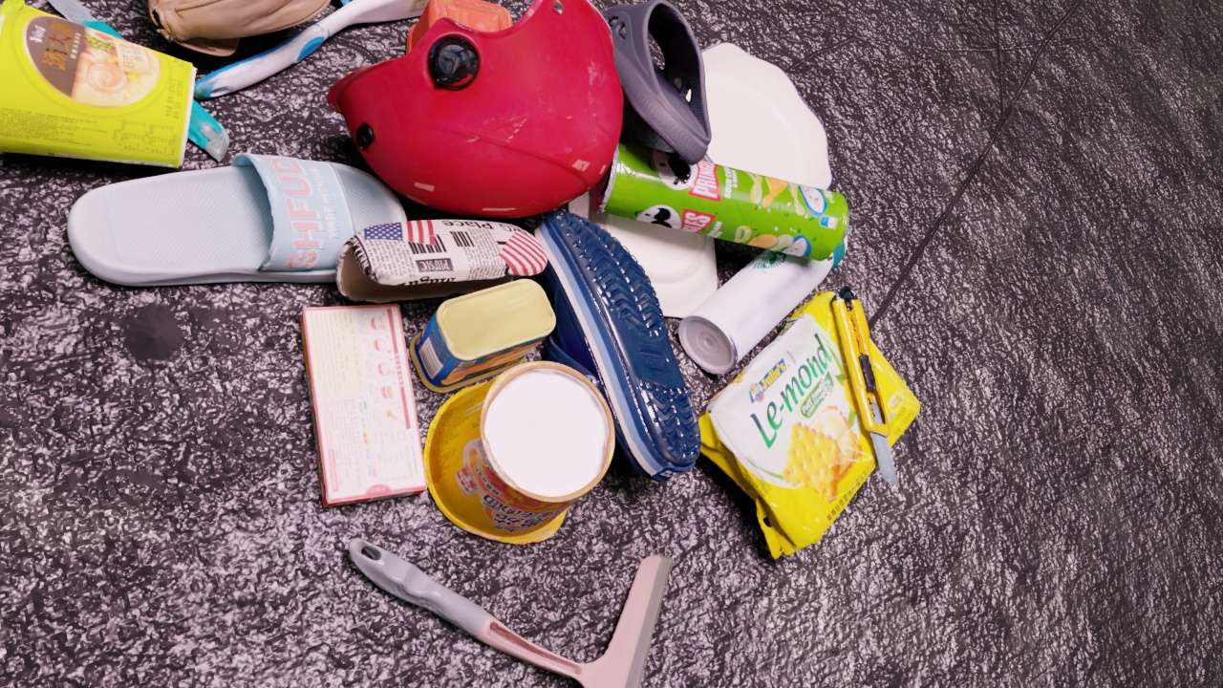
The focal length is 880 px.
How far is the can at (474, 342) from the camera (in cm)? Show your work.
Edges: (411, 361), (553, 309)
Physical span parallel to the image plane: about 12.5 cm
Span in the image = sqrt((553 - 411)^2 + (361 - 309)^2) = 151 px
Depth = focal length * physical span / span in the image = 880 * 12.5 / 151 = 72.8 cm
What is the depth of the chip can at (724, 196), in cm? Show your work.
Edges: (605, 176), (845, 231)
Physical span parallel to the image plane: about 23.1 cm
Span in the image = sqrt((845 - 605)^2 + (231 - 176)^2) = 246 px
Depth = focal length * physical span / span in the image = 880 * 23.1 / 246 = 82.6 cm
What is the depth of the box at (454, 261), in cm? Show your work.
Edges: (336, 270), (543, 249)
Physical span parallel to the image plane: about 16.8 cm
Span in the image = sqrt((543 - 336)^2 + (270 - 249)^2) = 208 px
Depth = focal length * physical span / span in the image = 880 * 16.8 / 208 = 71.1 cm
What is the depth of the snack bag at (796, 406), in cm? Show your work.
Edges: (702, 452), (866, 315)
Physical span parallel to the image plane: about 20.6 cm
Span in the image = sqrt((866 - 702)^2 + (452 - 315)^2) = 214 px
Depth = focal length * physical span / span in the image = 880 * 20.6 / 214 = 84.7 cm
